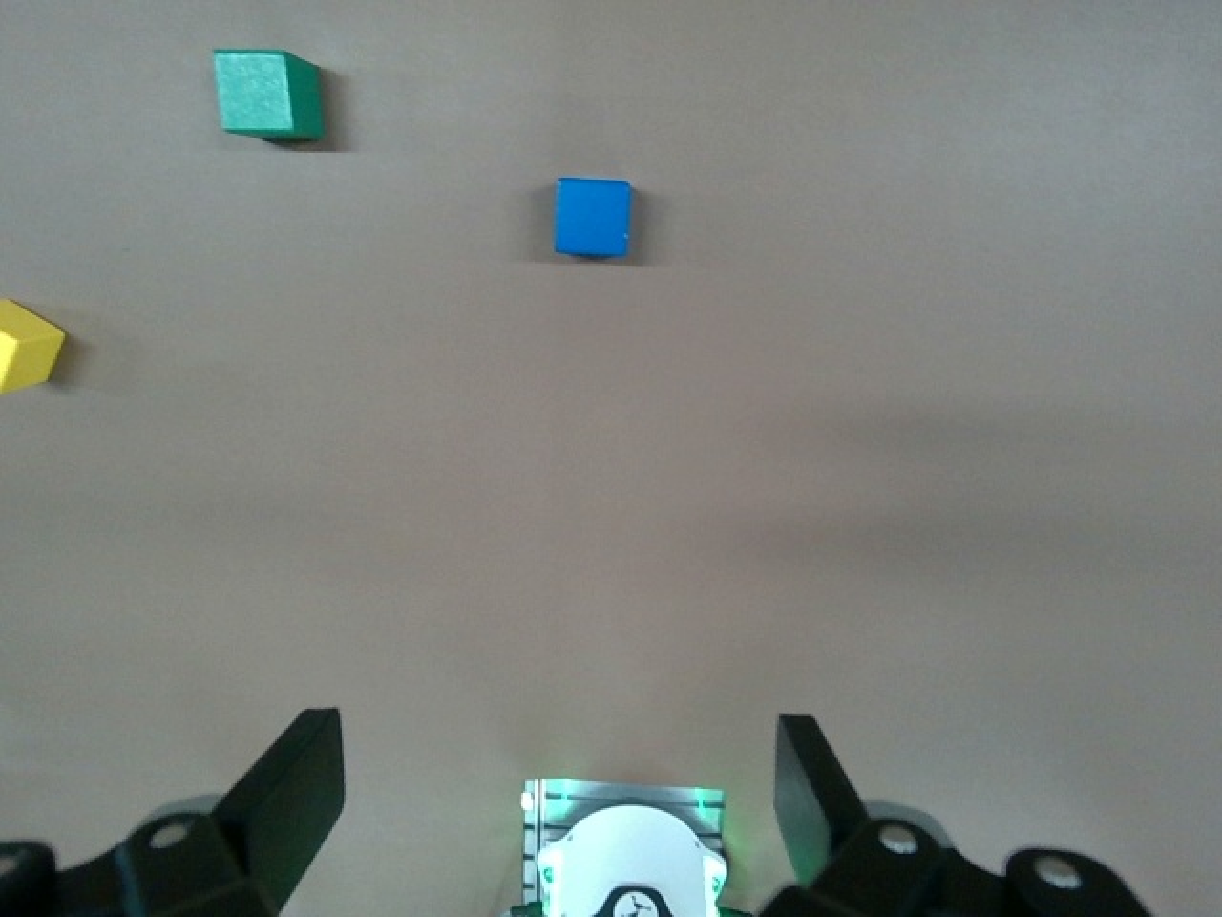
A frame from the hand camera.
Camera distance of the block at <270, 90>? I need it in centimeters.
Maybe 49 cm.

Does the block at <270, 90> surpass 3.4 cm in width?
yes

